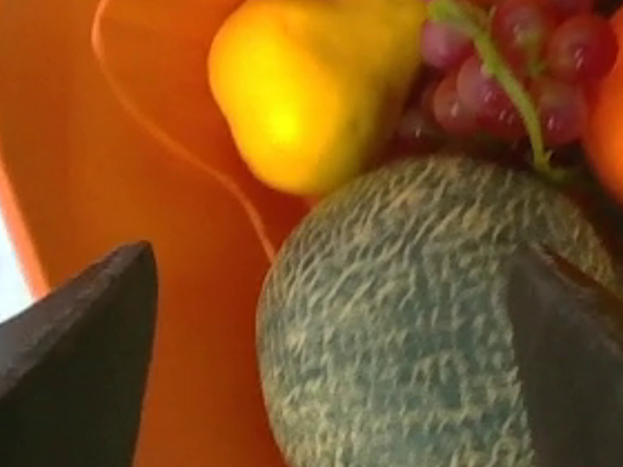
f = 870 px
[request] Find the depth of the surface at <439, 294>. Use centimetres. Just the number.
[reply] 20.8
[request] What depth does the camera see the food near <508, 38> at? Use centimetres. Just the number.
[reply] 23.4
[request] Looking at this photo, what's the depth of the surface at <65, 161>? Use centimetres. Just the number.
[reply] 24.8
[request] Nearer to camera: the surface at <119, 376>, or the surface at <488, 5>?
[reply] surface at <119, 376>
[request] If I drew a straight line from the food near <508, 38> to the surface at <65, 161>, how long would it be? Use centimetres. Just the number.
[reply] 13.0
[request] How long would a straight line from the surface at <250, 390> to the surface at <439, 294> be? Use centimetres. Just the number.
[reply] 8.5
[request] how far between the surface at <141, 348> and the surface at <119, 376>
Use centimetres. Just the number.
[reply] 1.2
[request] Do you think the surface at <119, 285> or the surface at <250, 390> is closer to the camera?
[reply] surface at <119, 285>
